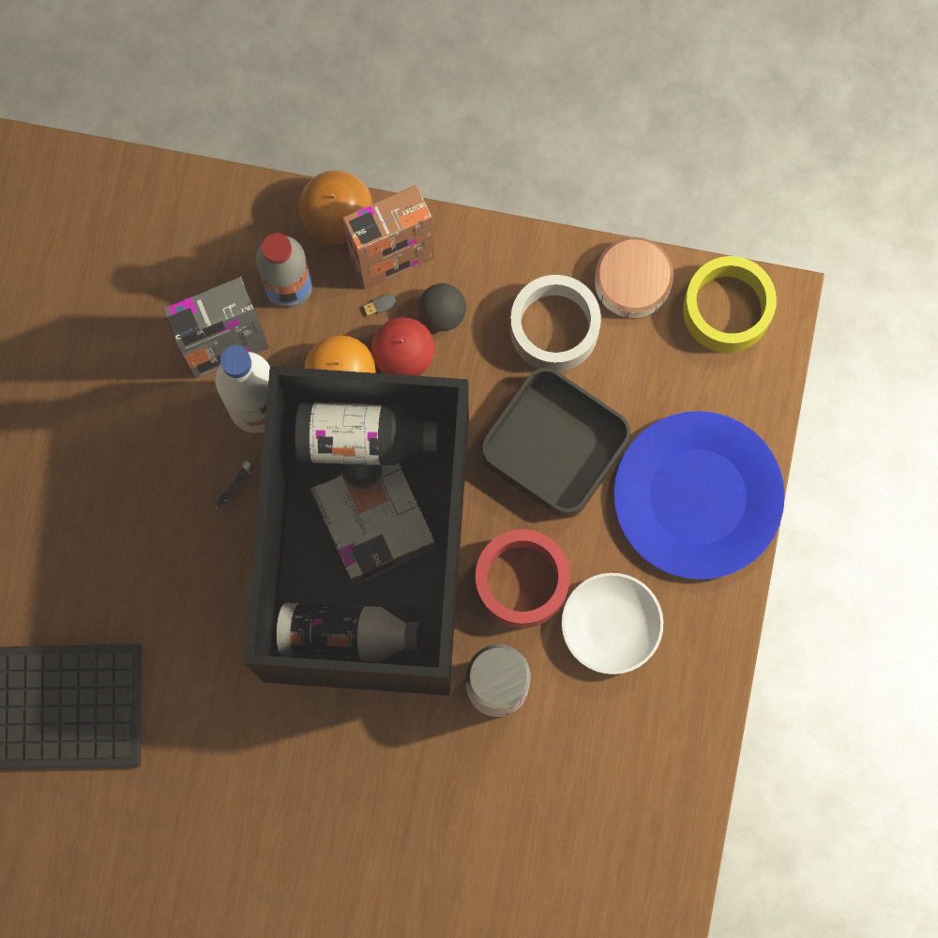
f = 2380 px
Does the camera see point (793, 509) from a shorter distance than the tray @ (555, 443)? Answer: No
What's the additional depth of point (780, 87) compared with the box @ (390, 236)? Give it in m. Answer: 0.95 m
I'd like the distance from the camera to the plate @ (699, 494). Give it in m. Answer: 2.59 m
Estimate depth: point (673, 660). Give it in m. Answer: 2.56 m
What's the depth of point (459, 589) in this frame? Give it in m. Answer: 2.58 m
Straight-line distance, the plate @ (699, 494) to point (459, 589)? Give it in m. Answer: 0.28 m
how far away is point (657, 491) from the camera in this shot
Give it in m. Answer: 2.59 m
